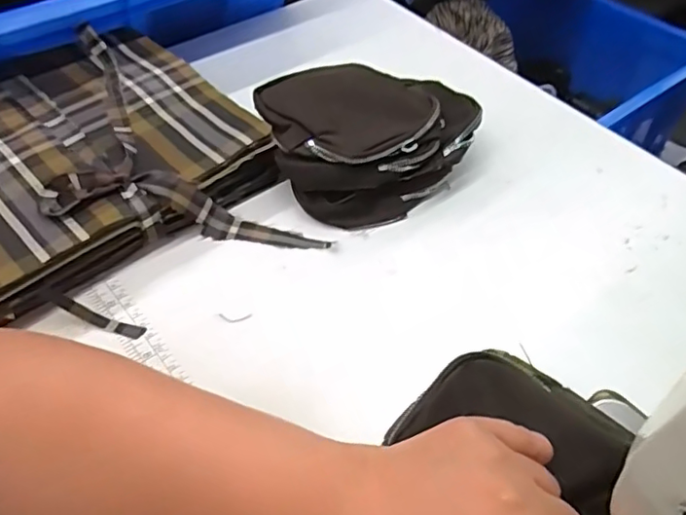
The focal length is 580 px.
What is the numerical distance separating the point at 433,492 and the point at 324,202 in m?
0.24

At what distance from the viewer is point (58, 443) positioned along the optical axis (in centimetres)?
26.9

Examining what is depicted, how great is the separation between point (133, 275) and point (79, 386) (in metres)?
0.14

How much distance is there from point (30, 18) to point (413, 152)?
0.33 meters

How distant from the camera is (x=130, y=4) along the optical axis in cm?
52.4

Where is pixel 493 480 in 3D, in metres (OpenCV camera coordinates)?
(0.066, 0.097, 0.250)

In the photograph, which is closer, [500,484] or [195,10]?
[500,484]

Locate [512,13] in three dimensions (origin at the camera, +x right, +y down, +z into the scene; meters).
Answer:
(0.316, -0.456, 1.072)

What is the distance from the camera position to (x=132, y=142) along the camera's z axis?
1.432 ft

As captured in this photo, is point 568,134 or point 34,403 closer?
point 34,403

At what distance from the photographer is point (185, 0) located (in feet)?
1.85

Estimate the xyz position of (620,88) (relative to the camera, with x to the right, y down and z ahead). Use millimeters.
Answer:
(526, -321, 1085)

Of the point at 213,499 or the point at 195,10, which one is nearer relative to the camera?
the point at 213,499

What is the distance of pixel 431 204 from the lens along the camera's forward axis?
464 mm

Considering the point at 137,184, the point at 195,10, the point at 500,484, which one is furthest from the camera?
the point at 195,10

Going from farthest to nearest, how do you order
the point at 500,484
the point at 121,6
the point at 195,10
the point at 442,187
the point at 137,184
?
the point at 195,10, the point at 121,6, the point at 442,187, the point at 137,184, the point at 500,484

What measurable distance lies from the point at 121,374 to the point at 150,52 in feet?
1.11

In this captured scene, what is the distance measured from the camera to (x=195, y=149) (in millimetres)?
440

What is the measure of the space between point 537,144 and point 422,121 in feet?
0.43

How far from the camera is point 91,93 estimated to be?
469 mm

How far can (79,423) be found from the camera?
27.2 centimetres

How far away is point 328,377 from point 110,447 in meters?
0.15

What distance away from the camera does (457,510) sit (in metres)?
0.25
